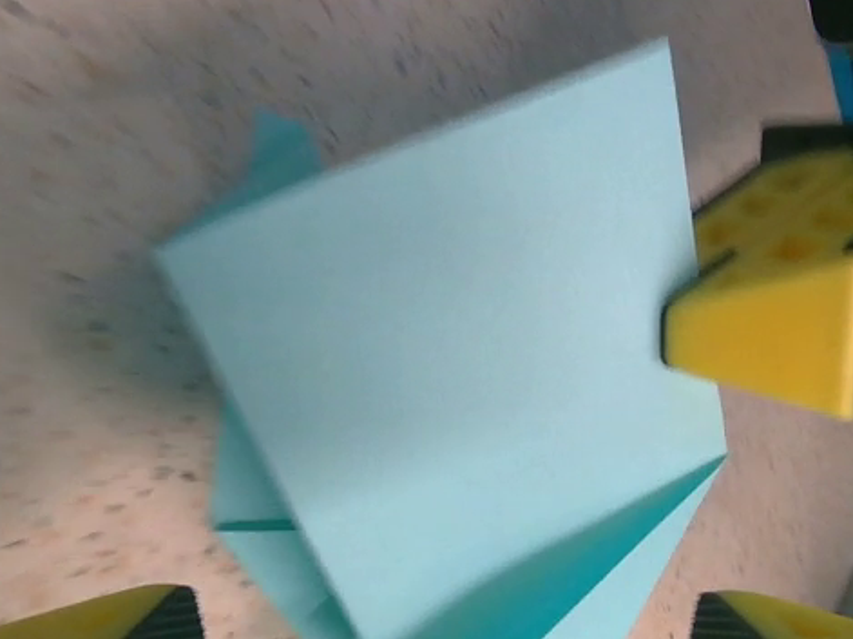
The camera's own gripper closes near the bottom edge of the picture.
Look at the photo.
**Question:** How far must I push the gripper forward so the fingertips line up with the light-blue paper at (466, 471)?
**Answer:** Around 4.4 cm forward.

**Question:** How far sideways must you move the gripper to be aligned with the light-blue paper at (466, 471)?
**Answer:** Looks like 0.4 cm to the right.

